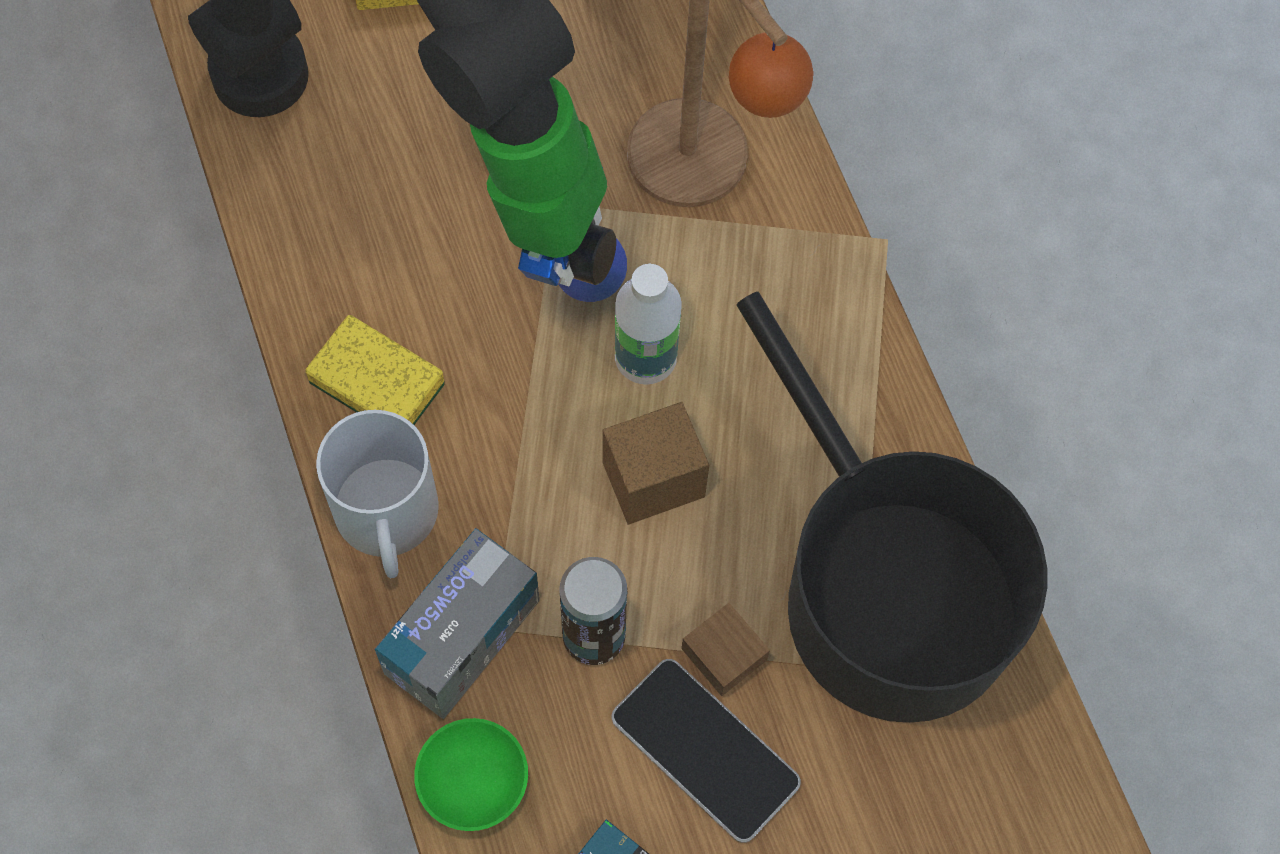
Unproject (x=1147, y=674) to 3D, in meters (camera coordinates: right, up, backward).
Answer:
(0.613, -0.299, -2.363)

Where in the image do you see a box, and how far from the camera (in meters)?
[458, 623], 1.571 meters

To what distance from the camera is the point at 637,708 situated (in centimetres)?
162.2

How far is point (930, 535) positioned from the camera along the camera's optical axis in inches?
66.37

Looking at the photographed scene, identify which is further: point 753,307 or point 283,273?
point 283,273

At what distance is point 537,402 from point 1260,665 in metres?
1.102

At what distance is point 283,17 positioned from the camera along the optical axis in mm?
1754

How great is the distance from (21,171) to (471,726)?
1.339m

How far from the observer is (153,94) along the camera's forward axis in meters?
2.646

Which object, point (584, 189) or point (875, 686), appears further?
point (875, 686)

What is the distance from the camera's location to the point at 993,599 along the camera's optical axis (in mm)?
1665

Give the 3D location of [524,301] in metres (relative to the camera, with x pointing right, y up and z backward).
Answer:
(-0.105, 0.114, -1.771)

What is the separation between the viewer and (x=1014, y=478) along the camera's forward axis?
8.060 ft

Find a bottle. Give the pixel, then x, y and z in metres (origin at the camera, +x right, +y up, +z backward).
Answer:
(647,326), at (0.006, 0.084, -1.637)

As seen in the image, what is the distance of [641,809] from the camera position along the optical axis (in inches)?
62.91

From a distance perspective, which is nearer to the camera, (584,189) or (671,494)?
(584,189)

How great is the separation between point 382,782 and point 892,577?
86.1 centimetres

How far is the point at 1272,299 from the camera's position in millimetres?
2559

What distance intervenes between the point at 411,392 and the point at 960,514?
1.594ft
